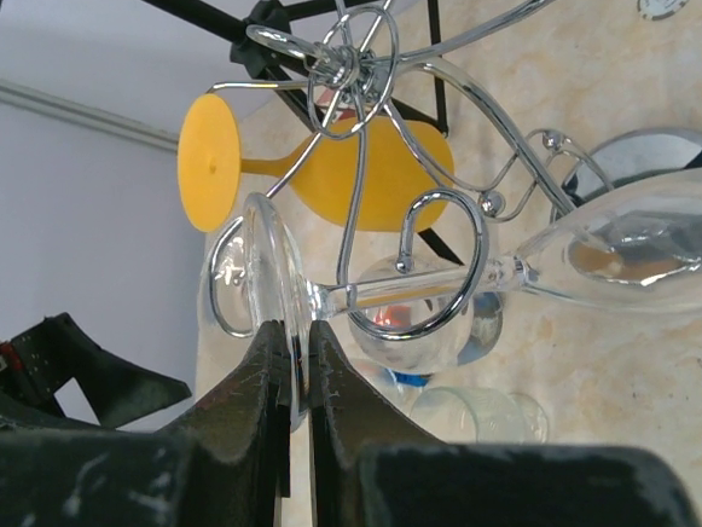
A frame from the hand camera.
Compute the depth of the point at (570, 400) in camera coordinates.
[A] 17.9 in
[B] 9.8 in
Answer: A
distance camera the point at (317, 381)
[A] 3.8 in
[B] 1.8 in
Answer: A
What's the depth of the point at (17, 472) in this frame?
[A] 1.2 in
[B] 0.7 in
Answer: A
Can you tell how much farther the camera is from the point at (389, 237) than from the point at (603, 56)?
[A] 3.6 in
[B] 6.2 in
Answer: B
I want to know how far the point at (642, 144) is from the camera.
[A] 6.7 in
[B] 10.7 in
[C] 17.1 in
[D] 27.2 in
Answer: C
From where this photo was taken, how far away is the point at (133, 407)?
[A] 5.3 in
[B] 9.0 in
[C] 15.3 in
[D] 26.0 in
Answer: C
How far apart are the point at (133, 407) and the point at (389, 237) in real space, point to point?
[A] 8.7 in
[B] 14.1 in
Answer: B
